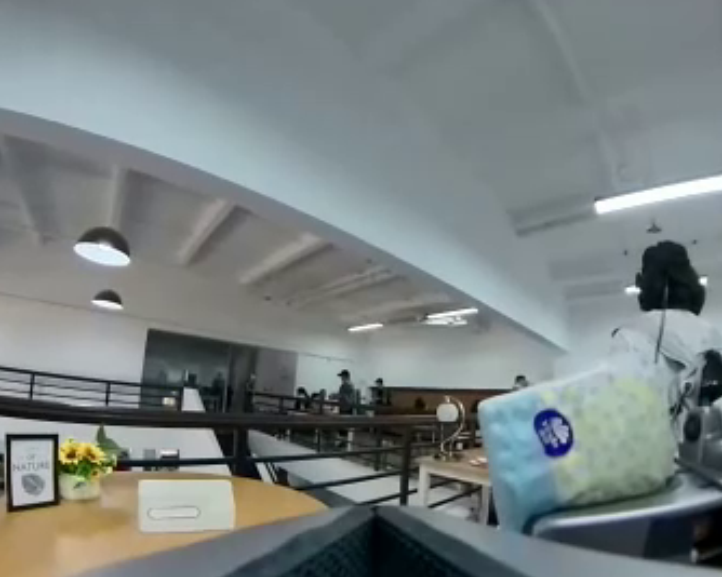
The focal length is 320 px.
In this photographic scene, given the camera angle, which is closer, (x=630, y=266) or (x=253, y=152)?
(x=253, y=152)

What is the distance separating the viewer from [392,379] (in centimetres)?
648.1

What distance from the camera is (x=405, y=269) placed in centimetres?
247.3

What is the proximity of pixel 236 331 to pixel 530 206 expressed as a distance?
18.171 feet

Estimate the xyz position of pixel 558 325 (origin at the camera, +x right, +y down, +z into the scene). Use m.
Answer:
(3.179, 0.501, 4.744)

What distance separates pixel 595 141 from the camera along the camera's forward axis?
8.756 feet

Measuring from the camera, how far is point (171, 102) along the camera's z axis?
4.758 ft

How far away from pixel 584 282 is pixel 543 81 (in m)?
3.715

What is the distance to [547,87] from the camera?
234.0 centimetres

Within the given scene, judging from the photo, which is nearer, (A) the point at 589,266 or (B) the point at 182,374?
(A) the point at 589,266

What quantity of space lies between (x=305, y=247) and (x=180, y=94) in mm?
3422

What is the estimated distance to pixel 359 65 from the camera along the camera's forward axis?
2498 mm

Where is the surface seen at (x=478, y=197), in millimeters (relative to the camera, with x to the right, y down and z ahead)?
(1266, -1017, 3464)

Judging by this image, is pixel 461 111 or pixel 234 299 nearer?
pixel 461 111

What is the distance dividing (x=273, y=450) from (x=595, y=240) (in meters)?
6.167

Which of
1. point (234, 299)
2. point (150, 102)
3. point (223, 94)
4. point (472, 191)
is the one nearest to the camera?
point (150, 102)

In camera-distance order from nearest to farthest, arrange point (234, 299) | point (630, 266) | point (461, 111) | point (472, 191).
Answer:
point (461, 111), point (472, 191), point (630, 266), point (234, 299)

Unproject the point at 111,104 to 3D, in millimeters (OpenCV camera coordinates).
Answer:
(-1123, -887, 1238)

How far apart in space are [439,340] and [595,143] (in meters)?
4.482

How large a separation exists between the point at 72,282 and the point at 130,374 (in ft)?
6.186

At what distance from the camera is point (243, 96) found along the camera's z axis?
175.9 centimetres

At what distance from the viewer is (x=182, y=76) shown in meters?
1.524

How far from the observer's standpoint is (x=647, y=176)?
2.807 m
